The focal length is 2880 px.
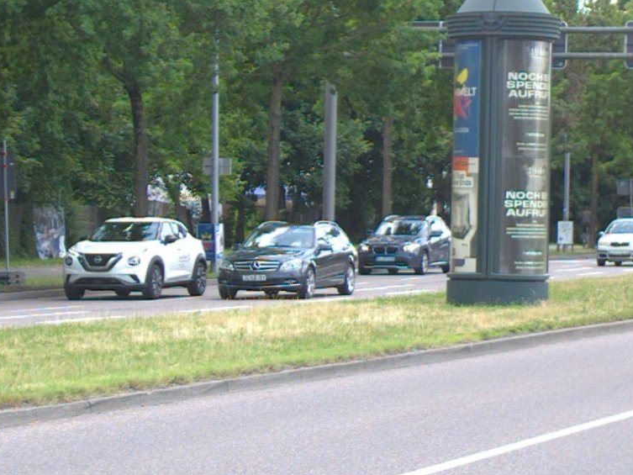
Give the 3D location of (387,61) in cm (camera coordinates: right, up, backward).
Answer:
(191, 468, -7764)

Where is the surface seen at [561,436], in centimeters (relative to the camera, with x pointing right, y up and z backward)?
(172, -139, -2031)

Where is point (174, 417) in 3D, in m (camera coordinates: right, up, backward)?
(-1.00, -1.25, -20.24)

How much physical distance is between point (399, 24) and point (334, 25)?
185 cm

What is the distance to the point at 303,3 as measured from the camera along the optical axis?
64464 millimetres

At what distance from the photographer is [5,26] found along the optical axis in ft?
186

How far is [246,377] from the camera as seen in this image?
2348cm

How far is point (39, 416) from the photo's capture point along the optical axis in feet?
63.7

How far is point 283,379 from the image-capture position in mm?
24279

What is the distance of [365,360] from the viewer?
26.6 meters

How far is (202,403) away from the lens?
21601mm

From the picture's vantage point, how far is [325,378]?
82.2ft

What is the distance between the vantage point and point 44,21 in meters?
57.7
